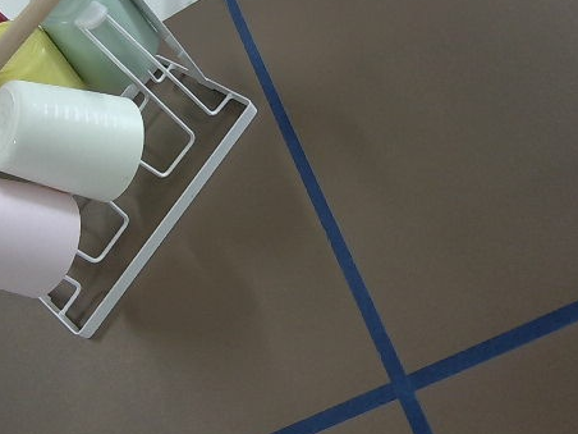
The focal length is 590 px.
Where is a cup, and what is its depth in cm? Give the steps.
Location: (70, 141)
Opposite edges: (50, 186), (74, 90)
Span in the image = sqrt((74 - 50)^2 + (186 - 90)^2) = 99 px
Physical span ≈ 6.5 cm
Distance = focal length * physical span / span in the image = 590 * 6.5 / 99 = 38.7 cm
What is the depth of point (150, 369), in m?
0.42
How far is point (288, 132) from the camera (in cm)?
46.9
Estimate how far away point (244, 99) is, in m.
0.49
